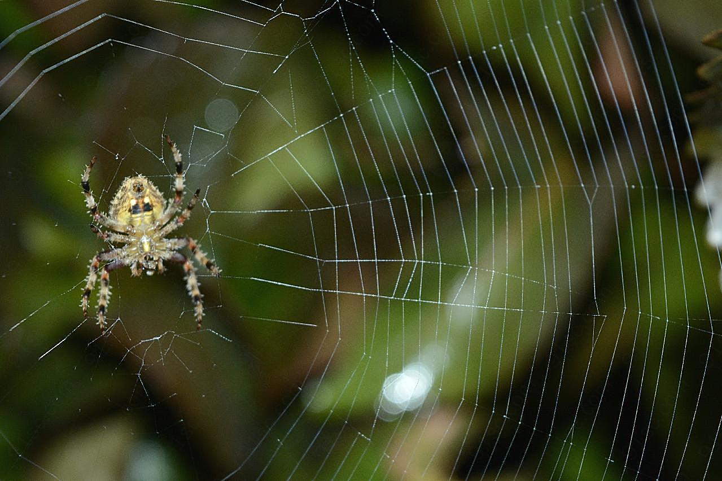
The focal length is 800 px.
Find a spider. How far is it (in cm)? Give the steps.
Position in the image: (141, 235)
Opposite edges: (103, 333), (166, 135)
Size in pixels = sqrt((166 - 103)^2 + (333 - 135)^2) = 208 px
Physical size: about 2.6 cm
Distance = focal length * physical size / size in pixels = 800 * 2.6 / 208 = 10.0 cm
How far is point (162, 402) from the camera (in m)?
0.098
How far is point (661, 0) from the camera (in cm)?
8.9
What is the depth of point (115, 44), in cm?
9.5
